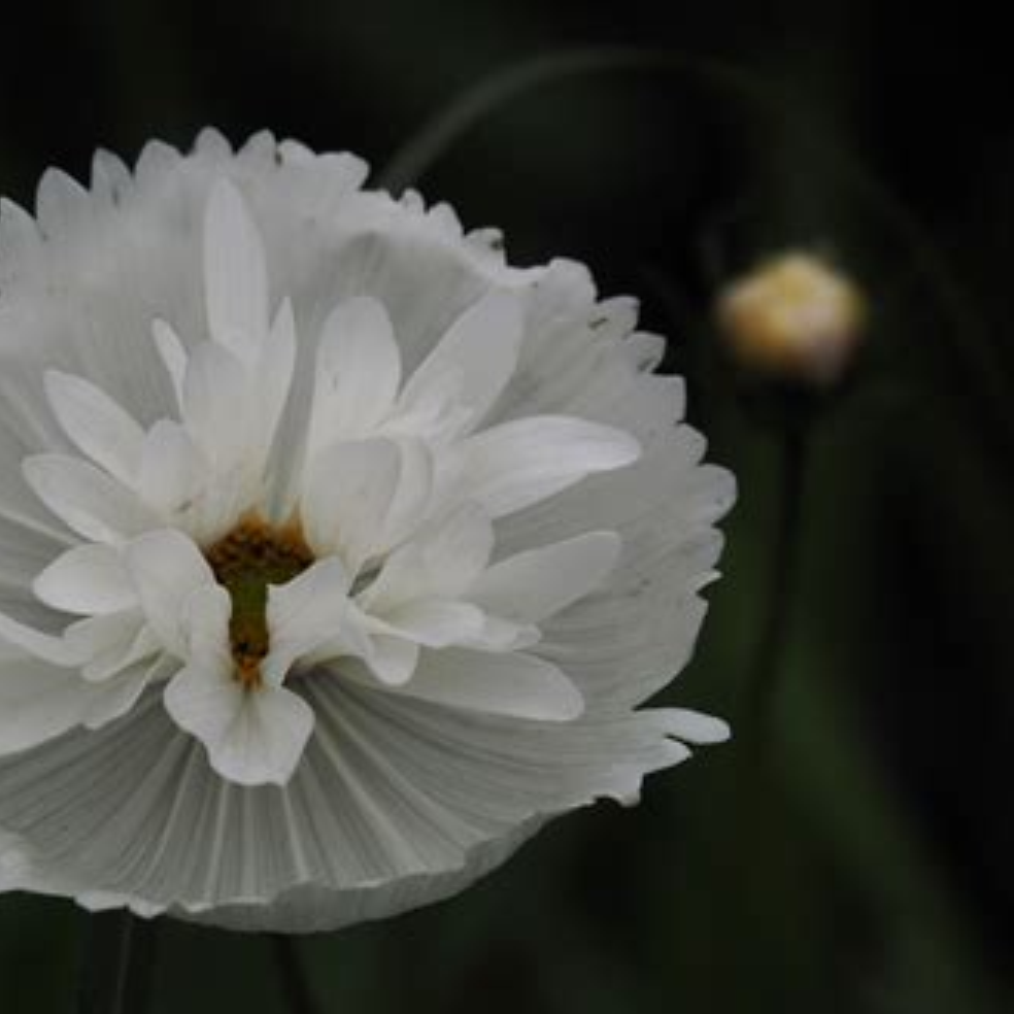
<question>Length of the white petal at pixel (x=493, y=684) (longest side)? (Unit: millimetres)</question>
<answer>Estimated 20 millimeters.</answer>
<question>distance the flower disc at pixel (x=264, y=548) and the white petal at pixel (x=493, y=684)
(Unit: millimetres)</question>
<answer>Estimated: 27 millimeters.</answer>
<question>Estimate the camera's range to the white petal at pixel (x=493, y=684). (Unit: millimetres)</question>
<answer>Somewhere near 309 millimeters.</answer>
